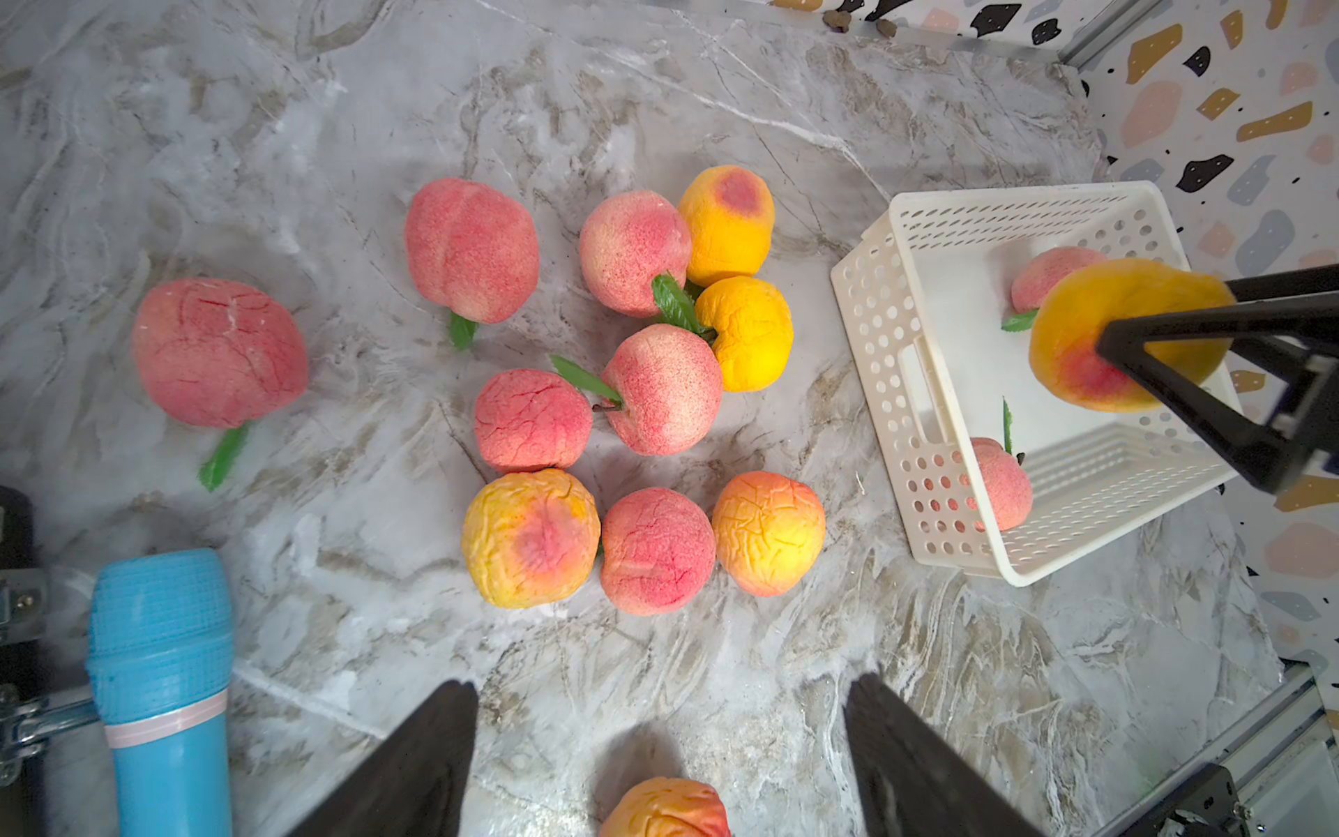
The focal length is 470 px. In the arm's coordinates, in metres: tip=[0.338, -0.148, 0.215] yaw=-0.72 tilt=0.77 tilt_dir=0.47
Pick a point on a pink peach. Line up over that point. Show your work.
Pink peach: at (657, 536)
Going straight down, the gripper lands at: (547, 605)
Offset right in the picture ≈ 0.047 m
Offset up in the picture ≈ 0.036 m
Picture right, in the arm's axes = (cos(yaw), sin(yaw)) = (cos(-0.72), sin(-0.72)) = (0.752, -0.659)
Picture up, in the arm's axes = (-sin(yaw), cos(yaw)) = (0.659, 0.752)
Move = offset right × picture right + offset up × picture up = 0.047 × (0.752, -0.659) + 0.036 × (0.659, 0.752) = (0.059, -0.004) m
Goal = tip + move = (0.338, -0.148) + (0.059, -0.004) = (0.397, -0.152) m
Distance to move = √(0.059² + (-0.004)²) = 0.059 m
Lined up before the move (within 0.02 m)? 0.059 ≥ 0.02, so no
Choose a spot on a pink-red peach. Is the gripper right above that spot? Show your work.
Pink-red peach: at (471, 242)
Going straight down, the gripper lands at: (547, 605)
Offset right in the picture ≈ -0.054 m
Offset up in the picture ≈ 0.172 m
Picture right, in the arm's axes = (cos(yaw), sin(yaw)) = (cos(-0.72), sin(-0.72)) = (0.752, -0.659)
Picture up, in the arm's axes = (-sin(yaw), cos(yaw)) = (0.659, 0.752)
Move = offset right × picture right + offset up × picture up = -0.054 × (0.752, -0.659) + 0.172 × (0.659, 0.752) = (0.073, 0.165) m
Goal = tip + move = (0.338, -0.148) + (0.073, 0.165) = (0.411, 0.017) m
Distance to move = √(0.073² + 0.165²) = 0.180 m
Lined up (within 0.02 m)? 0.180 ≥ 0.02, so no
